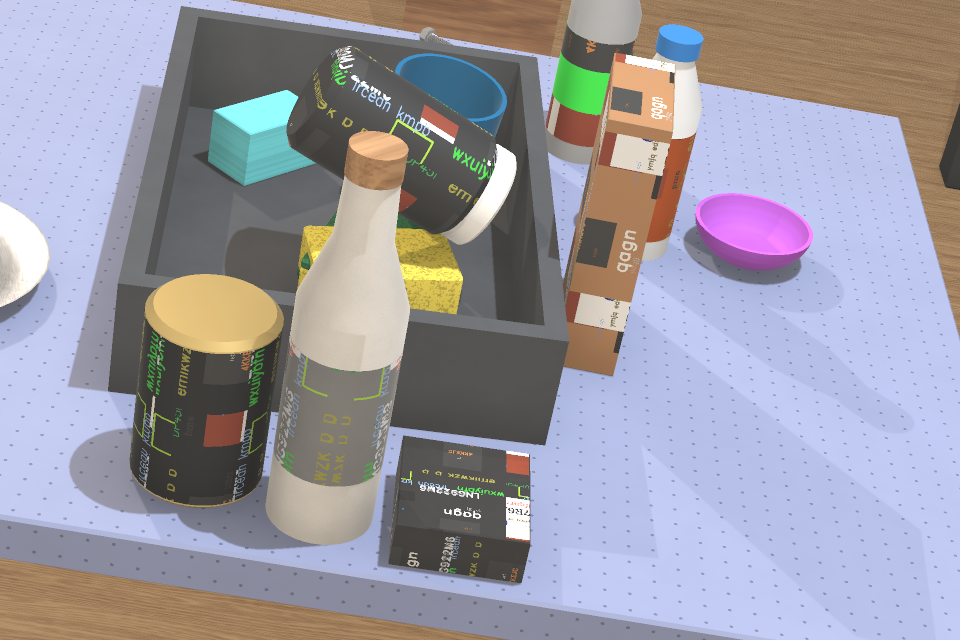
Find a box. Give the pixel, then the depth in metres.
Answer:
(617, 209), 1.271 metres

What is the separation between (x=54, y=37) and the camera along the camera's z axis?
1.601 metres

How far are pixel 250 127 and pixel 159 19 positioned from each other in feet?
0.860

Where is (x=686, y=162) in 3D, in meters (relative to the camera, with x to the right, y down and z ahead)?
(0.141, -0.108, 1.437)

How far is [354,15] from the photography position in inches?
137.97

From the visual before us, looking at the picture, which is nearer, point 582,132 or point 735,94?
point 582,132

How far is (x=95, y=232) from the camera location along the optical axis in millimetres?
1374

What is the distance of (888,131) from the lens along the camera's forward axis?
1713mm

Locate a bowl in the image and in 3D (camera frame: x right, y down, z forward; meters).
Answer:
[752, 231], at (0.196, -0.064, 1.516)

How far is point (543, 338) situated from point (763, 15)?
8.820ft

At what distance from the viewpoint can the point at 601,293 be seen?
1.303 metres

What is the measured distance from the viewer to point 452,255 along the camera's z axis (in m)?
1.347

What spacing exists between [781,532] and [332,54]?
402 millimetres

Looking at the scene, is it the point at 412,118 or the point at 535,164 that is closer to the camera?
the point at 412,118

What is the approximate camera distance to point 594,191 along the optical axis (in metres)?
1.266

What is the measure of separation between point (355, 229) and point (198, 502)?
0.631 feet

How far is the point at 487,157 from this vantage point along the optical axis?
1306mm

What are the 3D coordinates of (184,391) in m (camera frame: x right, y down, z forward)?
(-0.155, 0.038, 1.107)

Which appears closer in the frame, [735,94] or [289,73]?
[289,73]
